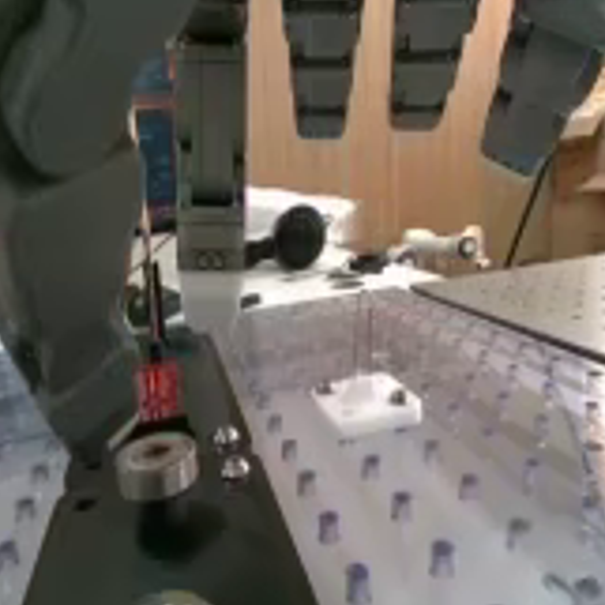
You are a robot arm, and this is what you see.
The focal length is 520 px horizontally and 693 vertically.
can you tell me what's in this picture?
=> dark robot fingers hang over a workspace with a black plate holding metal parts, a small white block on a patterned surface, and a wood-look panel behind.
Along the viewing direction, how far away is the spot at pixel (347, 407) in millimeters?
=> 216mm.
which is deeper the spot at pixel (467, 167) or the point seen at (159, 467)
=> The spot at pixel (467, 167).
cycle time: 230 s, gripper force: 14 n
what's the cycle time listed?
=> the cycle time is 230 s.
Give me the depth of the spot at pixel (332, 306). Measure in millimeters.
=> 421mm.
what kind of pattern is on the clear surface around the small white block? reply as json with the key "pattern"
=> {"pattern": "repeated small purple-blue marks"}
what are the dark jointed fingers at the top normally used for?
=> gripping and handling objects
